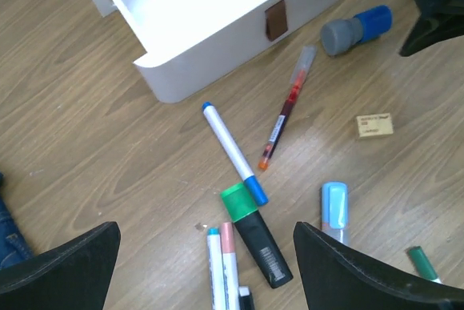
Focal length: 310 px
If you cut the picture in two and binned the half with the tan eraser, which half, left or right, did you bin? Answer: Right
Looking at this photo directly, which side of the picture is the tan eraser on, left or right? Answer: Right
